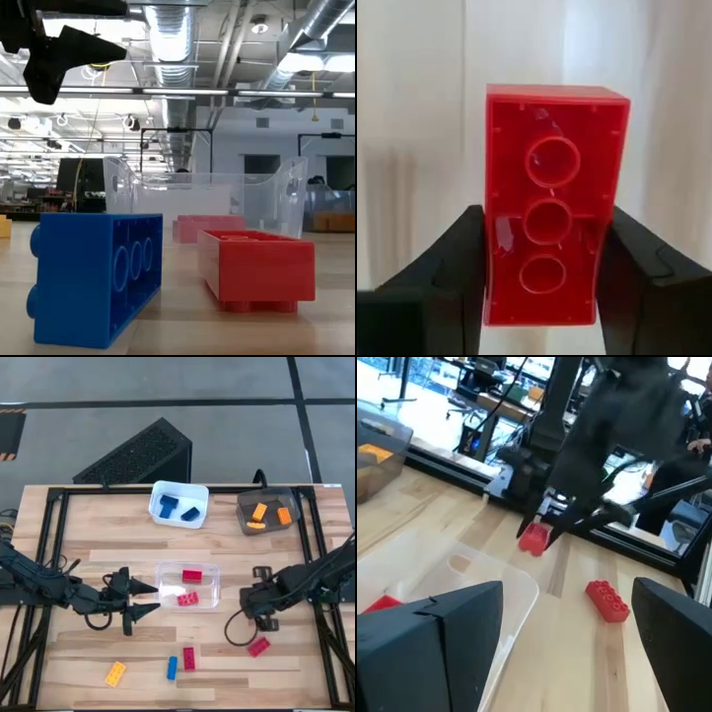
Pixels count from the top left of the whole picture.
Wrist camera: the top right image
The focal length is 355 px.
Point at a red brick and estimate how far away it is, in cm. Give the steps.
Location: (552, 197)
Edge pixels: (485, 205), (612, 207)
Size in the image = √((612 − 485)² + (207 − 205)²) = 127 px
Real size ≈ 3.0 cm
Depth = focal length × real size ÷ size in the image = 355 × 3.0 ÷ 127 = 8.4 cm
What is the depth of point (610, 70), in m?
0.16
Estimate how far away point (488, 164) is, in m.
0.08
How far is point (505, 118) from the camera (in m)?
0.08
